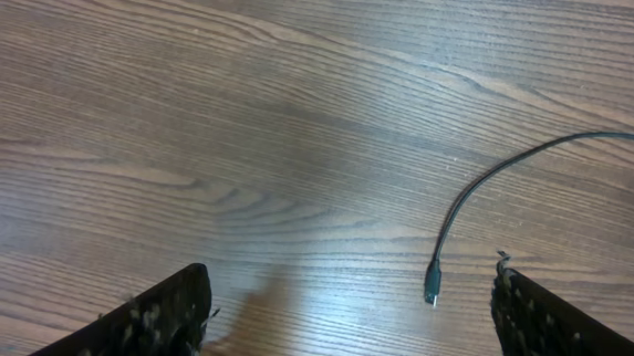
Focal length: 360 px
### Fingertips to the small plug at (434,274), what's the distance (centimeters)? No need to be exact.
31 cm.

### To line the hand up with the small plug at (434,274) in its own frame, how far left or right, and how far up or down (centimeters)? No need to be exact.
8 cm right, then 20 cm down.

